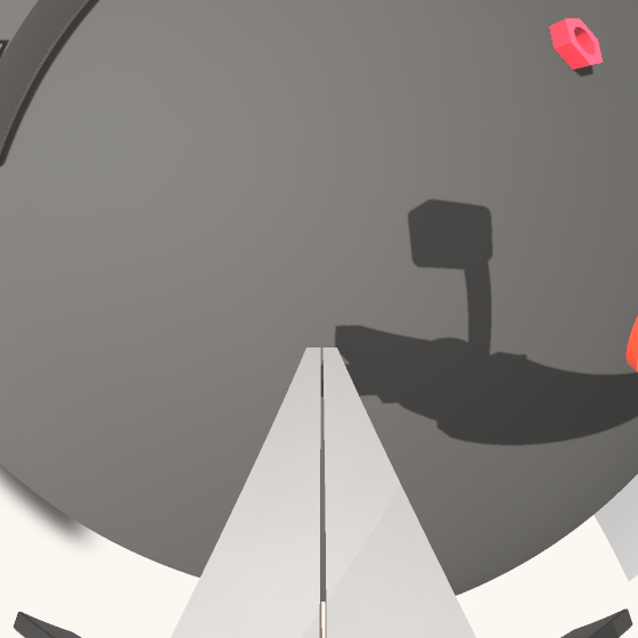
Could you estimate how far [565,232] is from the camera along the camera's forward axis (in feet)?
0.434

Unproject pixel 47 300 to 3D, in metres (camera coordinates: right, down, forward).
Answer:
(-0.195, -0.014, 0.146)

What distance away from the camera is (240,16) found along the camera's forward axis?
0.085 m

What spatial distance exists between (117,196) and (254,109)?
0.281 feet

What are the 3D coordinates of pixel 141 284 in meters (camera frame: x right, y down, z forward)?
(-0.101, -0.020, 0.145)

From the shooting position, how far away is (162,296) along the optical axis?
14.8 cm

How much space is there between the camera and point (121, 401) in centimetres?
18.3

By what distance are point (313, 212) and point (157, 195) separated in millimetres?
81

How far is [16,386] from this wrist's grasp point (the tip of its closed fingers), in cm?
32.9

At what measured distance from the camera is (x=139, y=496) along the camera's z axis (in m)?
0.246

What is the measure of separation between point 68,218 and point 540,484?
0.533 metres

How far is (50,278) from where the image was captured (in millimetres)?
140

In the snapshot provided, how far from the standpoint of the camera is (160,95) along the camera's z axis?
0.334 ft

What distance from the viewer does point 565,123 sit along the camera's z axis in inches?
4.04

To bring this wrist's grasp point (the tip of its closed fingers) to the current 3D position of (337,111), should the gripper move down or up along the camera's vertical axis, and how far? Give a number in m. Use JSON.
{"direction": "up", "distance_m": 0.113}

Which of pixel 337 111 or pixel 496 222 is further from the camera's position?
pixel 496 222

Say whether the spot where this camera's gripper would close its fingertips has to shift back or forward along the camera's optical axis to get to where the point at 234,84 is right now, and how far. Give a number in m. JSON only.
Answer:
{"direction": "back", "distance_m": 0.025}

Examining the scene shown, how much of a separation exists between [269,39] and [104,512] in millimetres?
547

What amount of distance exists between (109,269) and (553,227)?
266mm

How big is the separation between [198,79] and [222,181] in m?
0.058

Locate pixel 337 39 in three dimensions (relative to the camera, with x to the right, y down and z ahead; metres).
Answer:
(0.009, -0.133, 0.094)

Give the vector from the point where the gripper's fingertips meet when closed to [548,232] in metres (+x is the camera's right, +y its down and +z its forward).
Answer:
(0.137, -0.069, 0.004)

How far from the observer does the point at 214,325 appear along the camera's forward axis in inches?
6.15

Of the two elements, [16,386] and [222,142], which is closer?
[222,142]
